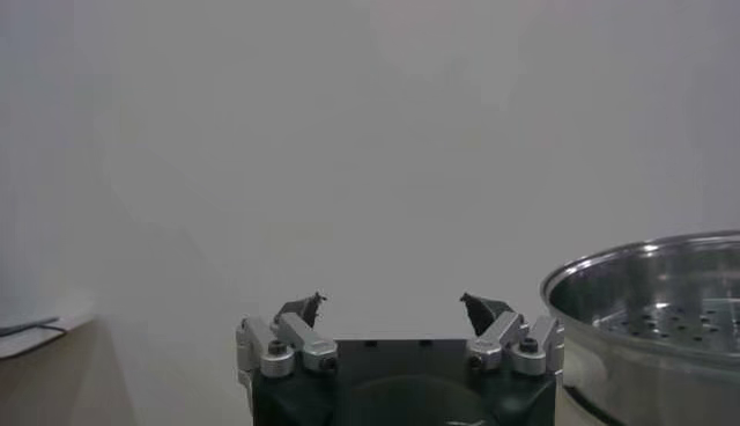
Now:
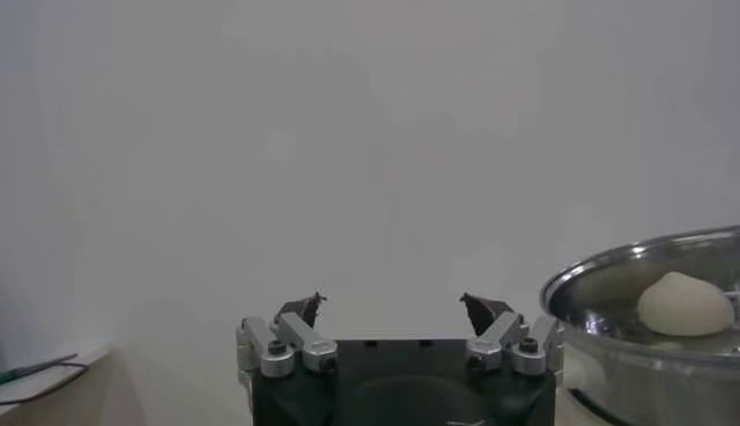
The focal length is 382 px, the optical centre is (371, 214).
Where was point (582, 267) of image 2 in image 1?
[589, 262]
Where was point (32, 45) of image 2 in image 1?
out of view
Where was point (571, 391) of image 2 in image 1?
[568, 389]
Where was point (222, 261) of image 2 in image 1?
[213, 233]
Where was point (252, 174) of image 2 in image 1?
[250, 145]
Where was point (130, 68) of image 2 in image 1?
[129, 26]
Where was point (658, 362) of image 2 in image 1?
[663, 360]
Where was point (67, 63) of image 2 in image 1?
[64, 15]
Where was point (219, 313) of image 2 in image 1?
[207, 286]
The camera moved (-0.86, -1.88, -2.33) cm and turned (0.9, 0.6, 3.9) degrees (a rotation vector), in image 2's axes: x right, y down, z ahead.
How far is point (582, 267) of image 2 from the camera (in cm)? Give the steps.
In image 1: (589, 262)
Lens distortion: small
Without the rotation = (589, 262) rotated by (-0.9, -0.6, -3.9) degrees = (587, 253)
Disparity in y = 253 - 267 = -14 px
Pixels from centre = 253 - 214 = 39 px
Depth = (focal length × move down - pixels from centre × move ahead) / disparity = (382 × (-1.88) - 39 × (-2.33)) / (-14) = (-718.16 - (-90.87)) / (-14) = -627.29 / (-14) = 44.8 cm
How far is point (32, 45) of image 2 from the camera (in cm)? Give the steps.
In image 1: out of view, so can't triangulate
Depth by eye ≈ 57.3 cm
